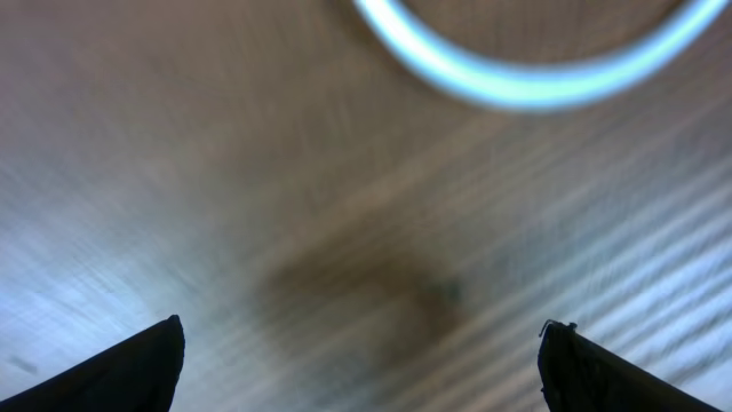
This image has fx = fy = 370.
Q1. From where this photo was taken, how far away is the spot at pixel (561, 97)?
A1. 11.9 cm.

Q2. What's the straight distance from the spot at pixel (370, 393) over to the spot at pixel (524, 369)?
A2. 5.0 cm.

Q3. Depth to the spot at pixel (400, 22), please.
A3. 11.8 cm.

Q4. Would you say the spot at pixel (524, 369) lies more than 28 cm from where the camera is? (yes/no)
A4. No.

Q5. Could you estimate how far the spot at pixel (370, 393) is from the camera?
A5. 11.9 cm.

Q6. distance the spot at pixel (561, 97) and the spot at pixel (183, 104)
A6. 12.4 cm.

